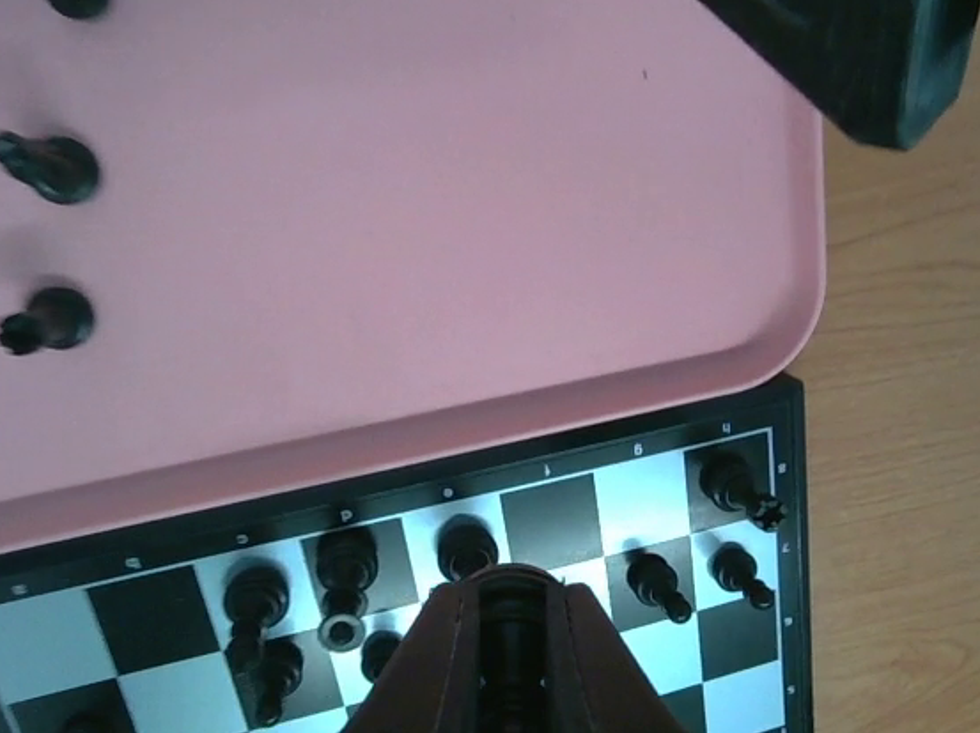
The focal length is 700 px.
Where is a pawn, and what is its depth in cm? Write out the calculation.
Position in the image: (734, 567)
Opposite edges: (716, 551), (771, 606)
Span in the image = sqrt((771 - 716)^2 + (606 - 551)^2) = 78 px
Physical span ≈ 2.6 cm
Distance = focal length * physical span / span in the image = 700 * 2.6 / 78 = 23.3 cm
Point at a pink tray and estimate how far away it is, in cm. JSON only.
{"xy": [435, 202], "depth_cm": 20.6}
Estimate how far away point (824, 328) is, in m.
0.245
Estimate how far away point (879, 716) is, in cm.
30.3
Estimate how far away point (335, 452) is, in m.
0.212
